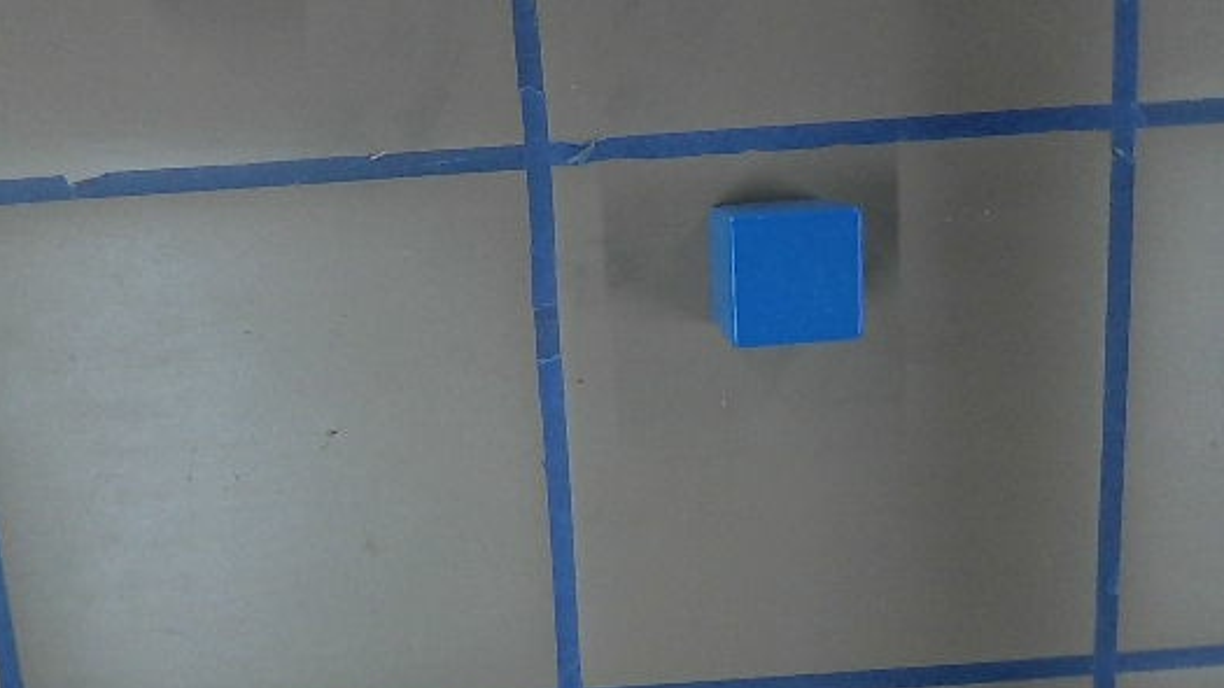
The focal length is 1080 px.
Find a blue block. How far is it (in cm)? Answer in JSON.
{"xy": [789, 257], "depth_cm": 39.5}
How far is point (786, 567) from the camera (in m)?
0.469
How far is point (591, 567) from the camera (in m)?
0.468
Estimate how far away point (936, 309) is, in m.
0.448
